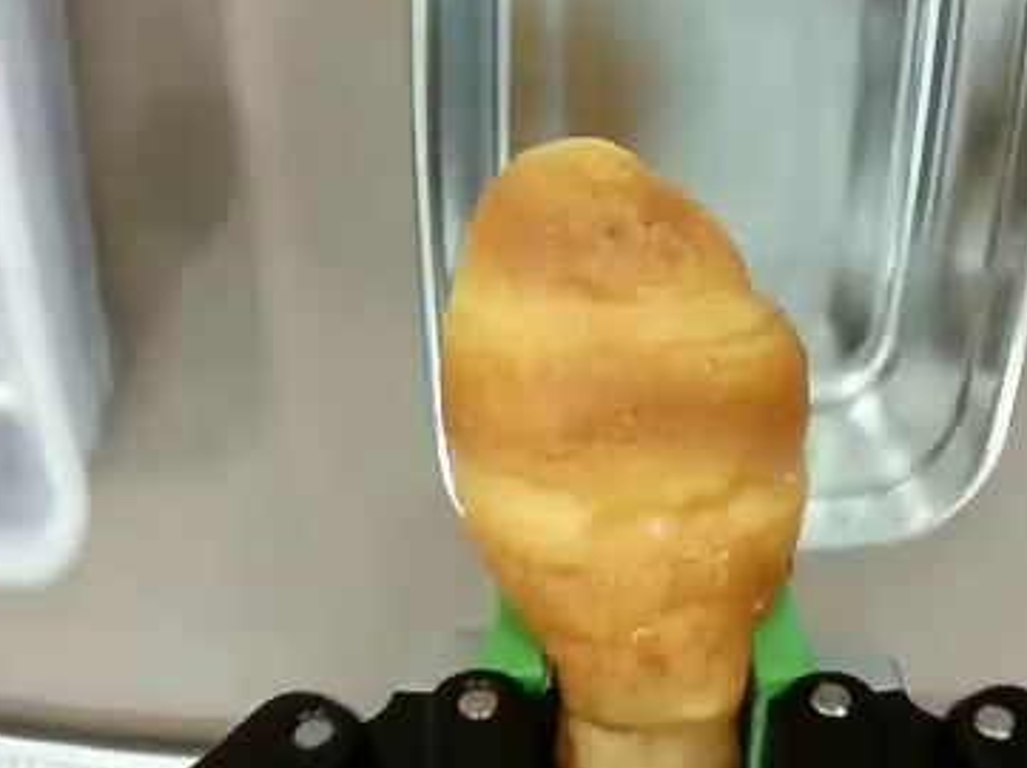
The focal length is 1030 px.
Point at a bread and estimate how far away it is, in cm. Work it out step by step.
Pixel: (621, 374)
Edges: (459, 487), (803, 487)
Apparent span = 803 − 459 = 344 px
Real span ≈ 3.8 cm
Depth = focal length × real span ÷ apparent span = 1030 × 3.8 ÷ 344 = 11.4 cm
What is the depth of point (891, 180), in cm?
25.3
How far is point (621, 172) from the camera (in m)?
0.112
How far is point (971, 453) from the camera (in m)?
0.229
